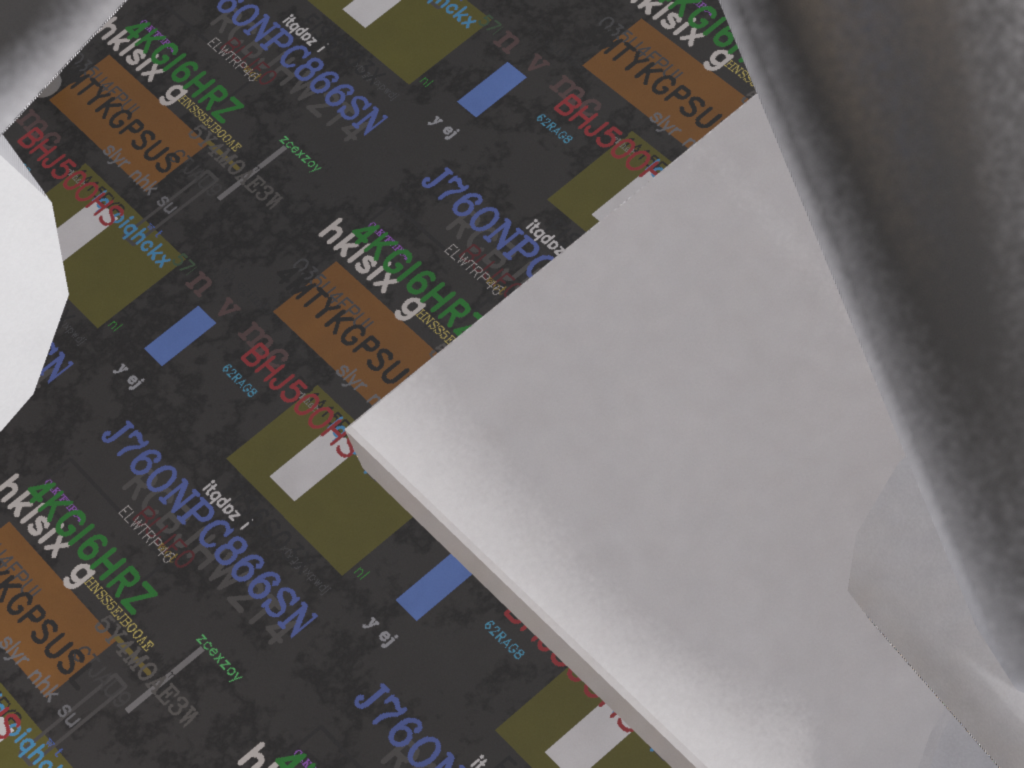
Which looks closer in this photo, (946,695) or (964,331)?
(964,331)

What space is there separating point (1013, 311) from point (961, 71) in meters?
0.071

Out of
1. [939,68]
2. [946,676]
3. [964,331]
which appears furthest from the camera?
[946,676]

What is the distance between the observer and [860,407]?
875mm

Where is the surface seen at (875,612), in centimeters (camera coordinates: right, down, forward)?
(9.0, 5.6, 67.3)

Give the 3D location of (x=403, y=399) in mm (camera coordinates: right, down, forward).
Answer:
(-36, 5, 913)

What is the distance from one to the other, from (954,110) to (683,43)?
1.748 metres

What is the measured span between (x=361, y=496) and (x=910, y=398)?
1471mm

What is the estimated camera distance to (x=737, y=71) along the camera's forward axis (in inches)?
83.07

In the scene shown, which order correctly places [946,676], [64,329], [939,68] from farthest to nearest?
1. [64,329]
2. [946,676]
3. [939,68]

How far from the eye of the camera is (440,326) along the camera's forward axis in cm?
203.3

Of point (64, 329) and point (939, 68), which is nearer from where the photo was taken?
point (939, 68)

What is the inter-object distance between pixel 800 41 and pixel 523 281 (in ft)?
5.372

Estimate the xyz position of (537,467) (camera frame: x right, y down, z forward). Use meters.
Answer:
(0.008, 0.027, 0.888)

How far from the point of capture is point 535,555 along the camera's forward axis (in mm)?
870

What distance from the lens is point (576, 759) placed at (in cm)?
181.3

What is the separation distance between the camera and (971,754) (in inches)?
30.07

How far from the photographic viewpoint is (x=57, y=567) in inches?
78.07

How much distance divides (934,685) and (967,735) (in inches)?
4.44

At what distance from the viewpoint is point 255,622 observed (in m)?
1.923

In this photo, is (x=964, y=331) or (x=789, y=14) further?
(x=964, y=331)

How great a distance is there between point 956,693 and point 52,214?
284 millimetres

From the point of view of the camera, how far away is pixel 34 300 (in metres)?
0.474
